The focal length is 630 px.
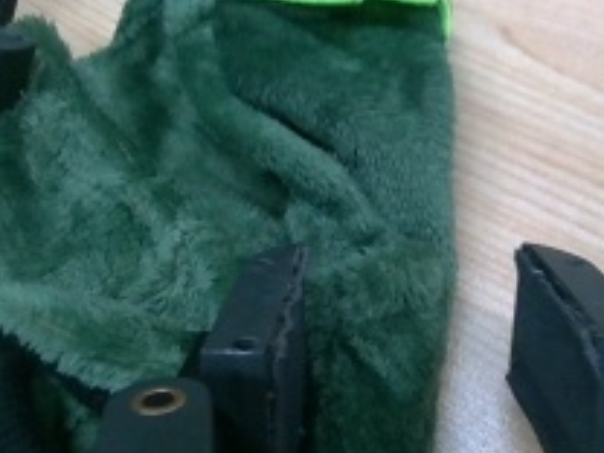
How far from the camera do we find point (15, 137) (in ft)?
0.483

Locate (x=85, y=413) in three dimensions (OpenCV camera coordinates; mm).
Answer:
(-31, 28, 95)

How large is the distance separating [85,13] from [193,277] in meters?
0.130

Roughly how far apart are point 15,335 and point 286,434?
4.3cm

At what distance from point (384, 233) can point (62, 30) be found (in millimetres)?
140

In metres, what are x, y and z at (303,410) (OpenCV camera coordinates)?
(0.000, 0.025, 0.085)

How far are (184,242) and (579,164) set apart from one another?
0.084m

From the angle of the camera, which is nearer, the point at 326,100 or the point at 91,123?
the point at 326,100

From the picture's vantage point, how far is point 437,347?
9.3 centimetres

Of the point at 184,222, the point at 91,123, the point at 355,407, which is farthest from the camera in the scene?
the point at 91,123

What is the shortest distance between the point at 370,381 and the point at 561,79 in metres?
0.094

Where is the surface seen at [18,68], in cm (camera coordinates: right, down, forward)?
(-6.3, -3.5, 14.9)

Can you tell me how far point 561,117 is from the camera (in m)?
0.139

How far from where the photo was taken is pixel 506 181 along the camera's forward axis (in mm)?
134

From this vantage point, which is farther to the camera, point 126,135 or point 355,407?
point 126,135

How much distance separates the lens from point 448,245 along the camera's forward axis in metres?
0.103

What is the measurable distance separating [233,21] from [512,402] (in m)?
0.093

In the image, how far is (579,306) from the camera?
0.250 feet

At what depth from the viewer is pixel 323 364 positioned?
89 mm

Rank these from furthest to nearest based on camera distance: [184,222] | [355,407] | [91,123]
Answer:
1. [91,123]
2. [184,222]
3. [355,407]

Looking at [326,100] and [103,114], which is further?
[103,114]

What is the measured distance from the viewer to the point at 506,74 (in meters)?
0.148

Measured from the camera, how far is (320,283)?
9.5cm
